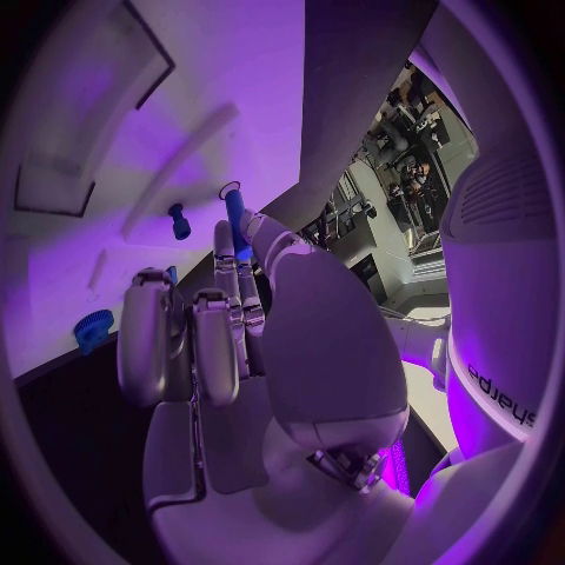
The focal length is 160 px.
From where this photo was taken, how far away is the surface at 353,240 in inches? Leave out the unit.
54.7
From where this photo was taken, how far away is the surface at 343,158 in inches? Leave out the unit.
9.2
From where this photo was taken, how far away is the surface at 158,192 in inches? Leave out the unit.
3.1
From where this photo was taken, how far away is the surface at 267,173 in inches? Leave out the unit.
6.2
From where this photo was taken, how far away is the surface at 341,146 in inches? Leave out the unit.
7.7
